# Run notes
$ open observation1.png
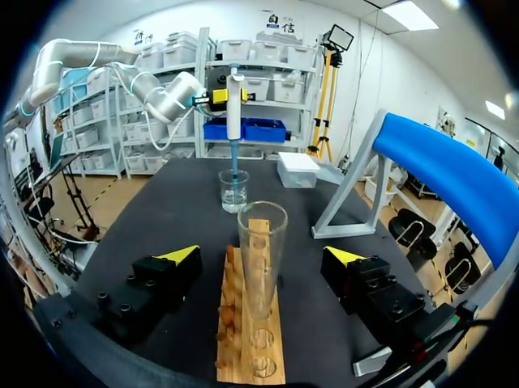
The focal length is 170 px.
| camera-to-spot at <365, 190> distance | 200 cm |
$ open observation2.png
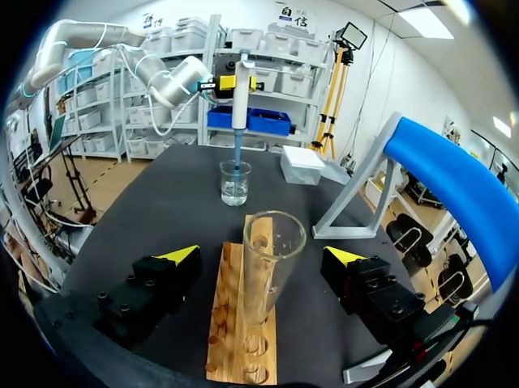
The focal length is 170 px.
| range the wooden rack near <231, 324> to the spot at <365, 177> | 29 cm |
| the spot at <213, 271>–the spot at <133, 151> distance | 232 cm |
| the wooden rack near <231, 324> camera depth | 16 cm |
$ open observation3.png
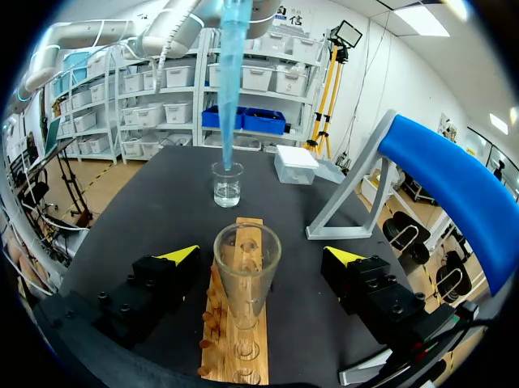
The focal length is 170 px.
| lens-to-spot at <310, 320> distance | 18 cm |
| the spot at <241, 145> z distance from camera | 203 cm |
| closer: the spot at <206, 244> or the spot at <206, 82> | The spot at <206, 244> |
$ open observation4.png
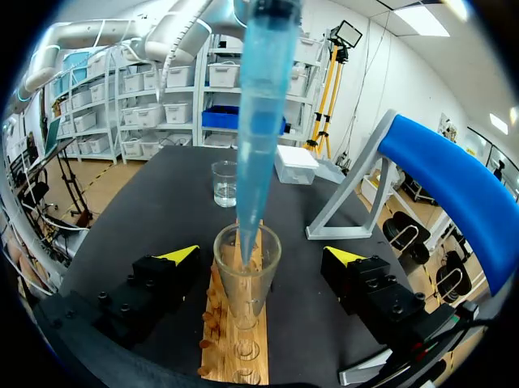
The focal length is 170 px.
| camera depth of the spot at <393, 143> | 18 cm |
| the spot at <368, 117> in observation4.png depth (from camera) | 206 cm |
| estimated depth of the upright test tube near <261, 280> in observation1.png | 8 cm |
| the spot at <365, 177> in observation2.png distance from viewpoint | 24 cm |
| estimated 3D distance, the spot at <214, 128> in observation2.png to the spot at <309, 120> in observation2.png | 118 cm |
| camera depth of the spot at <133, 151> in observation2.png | 175 cm |
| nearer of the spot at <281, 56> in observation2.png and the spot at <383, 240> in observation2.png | The spot at <383, 240> in observation2.png |
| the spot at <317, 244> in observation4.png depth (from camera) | 31 cm |
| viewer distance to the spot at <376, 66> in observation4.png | 160 cm |
